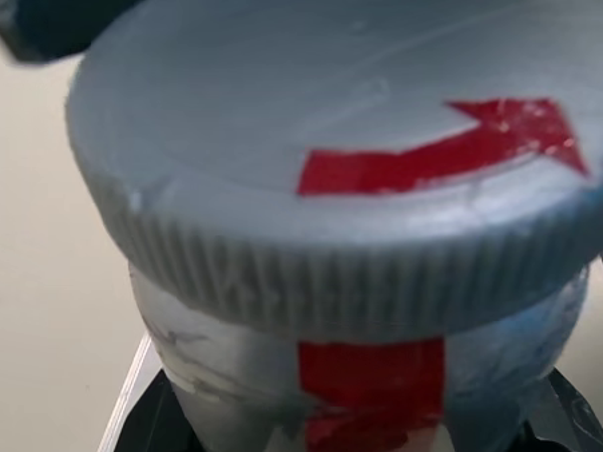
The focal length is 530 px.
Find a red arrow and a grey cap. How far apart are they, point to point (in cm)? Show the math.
Red arrow: at (516, 126), depth ≈ 4.9 cm
Grey cap: at (353, 159), depth ≈ 4.7 cm
Gap in the image plane ≈ 1.6 cm
Depth gap = 4.9 - 4.7 = 0.2 cm
Distance = sqrt(gap in the image plane^2 + depth gap^2) = sqrt(1.6^2 + 0.2^2) = 1.6 cm
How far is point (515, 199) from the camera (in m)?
0.044
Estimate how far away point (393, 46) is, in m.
0.056
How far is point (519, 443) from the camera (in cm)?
8.4
